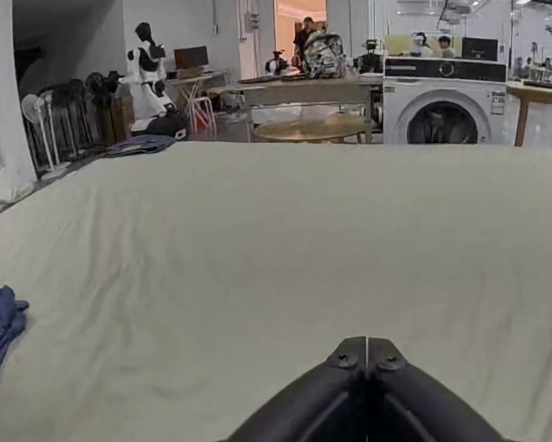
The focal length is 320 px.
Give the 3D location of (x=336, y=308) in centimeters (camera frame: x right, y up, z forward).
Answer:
(7.0, -10.8, 38.3)

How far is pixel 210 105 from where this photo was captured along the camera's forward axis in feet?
14.841

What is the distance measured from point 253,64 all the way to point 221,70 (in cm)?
66.6

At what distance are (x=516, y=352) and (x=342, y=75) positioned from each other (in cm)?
163.6

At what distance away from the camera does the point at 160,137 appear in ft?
4.317

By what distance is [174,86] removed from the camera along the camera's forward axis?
476.4 cm

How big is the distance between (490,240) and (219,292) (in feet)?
1.386

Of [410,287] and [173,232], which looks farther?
[173,232]

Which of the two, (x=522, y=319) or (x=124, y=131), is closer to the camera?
(x=522, y=319)

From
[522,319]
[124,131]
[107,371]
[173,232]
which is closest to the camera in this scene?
[522,319]

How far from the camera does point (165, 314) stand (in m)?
0.418

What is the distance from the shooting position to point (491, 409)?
0.216m

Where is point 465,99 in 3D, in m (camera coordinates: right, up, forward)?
(0.828, 0.550, 1.190)

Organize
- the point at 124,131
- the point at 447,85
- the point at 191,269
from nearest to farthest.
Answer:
the point at 191,269 < the point at 447,85 < the point at 124,131

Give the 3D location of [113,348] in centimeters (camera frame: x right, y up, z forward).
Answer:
(-21.7, -16.0, 37.2)

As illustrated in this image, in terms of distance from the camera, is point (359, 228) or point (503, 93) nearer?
point (359, 228)

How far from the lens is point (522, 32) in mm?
4914

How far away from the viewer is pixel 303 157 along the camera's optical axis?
0.936 m

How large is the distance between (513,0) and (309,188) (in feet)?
26.683

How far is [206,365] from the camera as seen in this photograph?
0.338 metres

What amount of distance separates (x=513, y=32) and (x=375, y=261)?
26.734 ft

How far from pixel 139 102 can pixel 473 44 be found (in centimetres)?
694.9

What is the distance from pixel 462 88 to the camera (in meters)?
1.168
